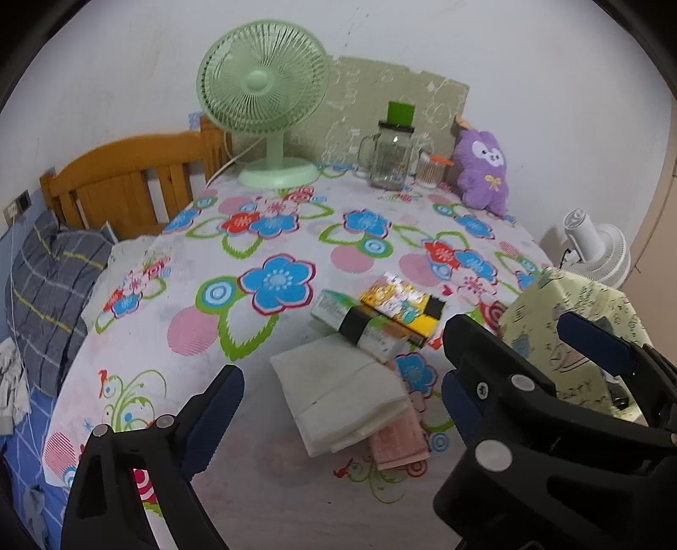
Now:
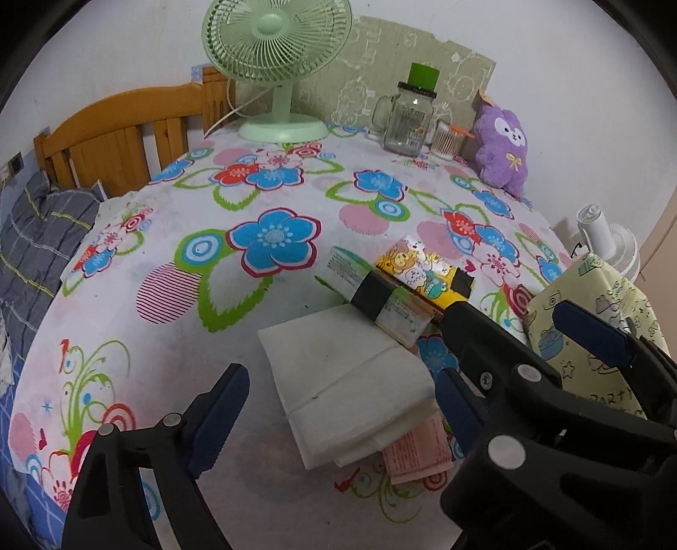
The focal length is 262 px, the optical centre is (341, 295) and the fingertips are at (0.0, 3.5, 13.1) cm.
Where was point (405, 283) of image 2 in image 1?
[384, 313]
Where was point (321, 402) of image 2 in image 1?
[319, 406]
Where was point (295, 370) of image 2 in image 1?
[299, 384]
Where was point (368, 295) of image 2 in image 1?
[350, 325]
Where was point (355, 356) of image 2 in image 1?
[342, 371]
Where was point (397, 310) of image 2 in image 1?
[372, 335]
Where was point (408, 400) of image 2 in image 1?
[381, 400]
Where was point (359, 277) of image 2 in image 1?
[343, 312]
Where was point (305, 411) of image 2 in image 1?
[307, 413]
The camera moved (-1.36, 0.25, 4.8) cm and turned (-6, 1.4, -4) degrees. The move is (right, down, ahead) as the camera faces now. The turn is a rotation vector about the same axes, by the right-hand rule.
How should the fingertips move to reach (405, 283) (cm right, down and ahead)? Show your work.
Match in image 1: (384, 313)
Lens distortion: small
Corrected for the turn = (384, 313) rotated by (6, -1.4, 4) degrees = (377, 288)
Shift in x = 377 − 405 = -28 px
Pixels from centre = 377 − 341 = 36 px
Depth = (focal length × move right − pixels from centre × move ahead) / shift = (262 × (-1.36) − 36 × 4.8) / (-28) = (-356.32 − 172.8) / (-28) = -529.12 / (-28) = 18.9 cm
Right of the camera = (x − centre x) × depth / focal length = (405 − 341) × 18.9 / 262 = 4.6 cm
Down from the camera = (y − centre y) × depth / focal length = (283 − 295) × 18.9 / 262 = -0.9 cm
Offset = (right, down, depth) − fingertips = (4.6, -0.9, 18.9) − (0.0, 3.5, 13.1) = (4.6, -4.4, 5.8) cm
Would the fingertips close on that exact spot? no
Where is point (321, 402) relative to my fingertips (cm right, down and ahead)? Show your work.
Match in image 1: (319, 406)
Lens distortion: too large to triangulate
Depth ≈ 11.4 cm
Right of the camera ≈ -0.9 cm
Down from the camera ≈ 4.9 cm
Offset = (right, down, depth) − fingertips = (-0.9, 4.9, 11.4) − (0.0, 3.5, 13.1) = (-0.9, 1.4, -1.7) cm
Would the fingertips close on that exact spot? yes
